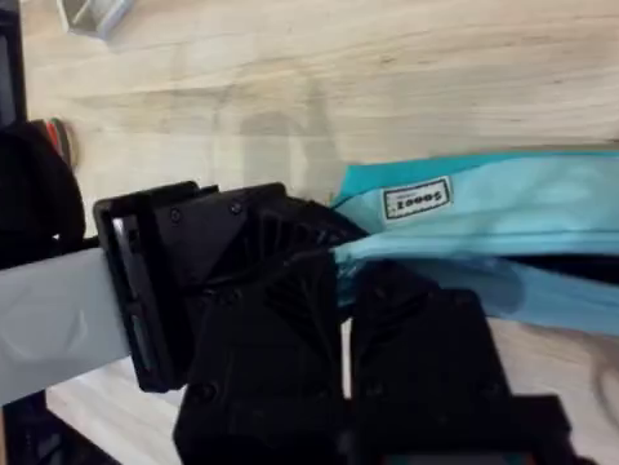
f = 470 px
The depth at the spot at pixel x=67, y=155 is 662mm.
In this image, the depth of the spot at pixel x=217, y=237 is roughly 199mm.
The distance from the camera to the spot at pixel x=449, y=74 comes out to 314mm.
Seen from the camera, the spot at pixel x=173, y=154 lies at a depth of 522mm.
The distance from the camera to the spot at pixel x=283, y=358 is 140mm.
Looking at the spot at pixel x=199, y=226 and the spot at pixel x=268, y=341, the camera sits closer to the spot at pixel x=268, y=341.
